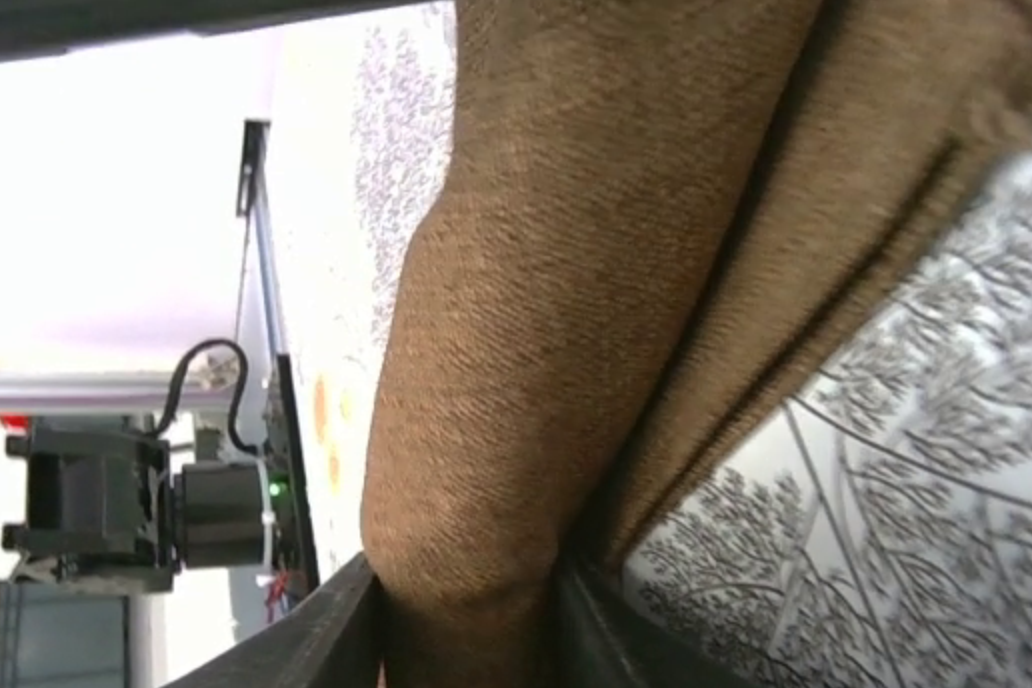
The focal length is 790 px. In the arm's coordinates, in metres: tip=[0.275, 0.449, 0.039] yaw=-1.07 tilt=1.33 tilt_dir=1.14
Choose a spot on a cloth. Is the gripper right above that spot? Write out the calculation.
Cloth: at (705, 167)
Going straight down, the gripper lands at: (572, 561)
Offset right in the picture ~ 0.061 m
Offset up in the picture ~ 0.055 m
Picture right, in the arm's axes = (cos(yaw), sin(yaw)) = (cos(-1.07), sin(-1.07)) = (0.480, -0.877)
Picture up, in the arm's axes = (-sin(yaw), cos(yaw)) = (0.877, 0.480)
Move = offset right * picture right + offset up * picture up = 0.061 * (0.480, -0.877) + 0.055 * (0.877, 0.480) = (0.078, -0.027) m
Goal = tip + move = (0.275, 0.449) + (0.078, -0.027) = (0.353, 0.422) m
Distance to move = sqrt(0.078**2 + (-0.027)**2) = 0.083 m
Lined up (within 0.02 m)? 0.083 >= 0.02, so no
